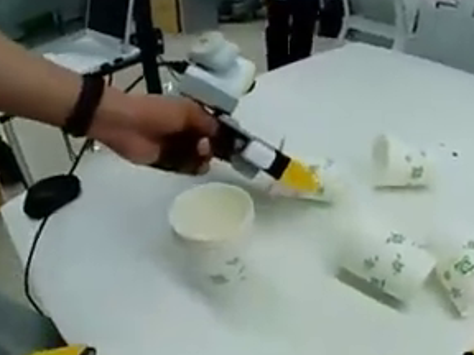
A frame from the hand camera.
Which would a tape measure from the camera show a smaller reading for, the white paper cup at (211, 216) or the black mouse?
the white paper cup
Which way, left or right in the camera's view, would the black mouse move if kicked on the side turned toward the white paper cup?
left
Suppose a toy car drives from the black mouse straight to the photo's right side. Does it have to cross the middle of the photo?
yes
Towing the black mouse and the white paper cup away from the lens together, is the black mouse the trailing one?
no
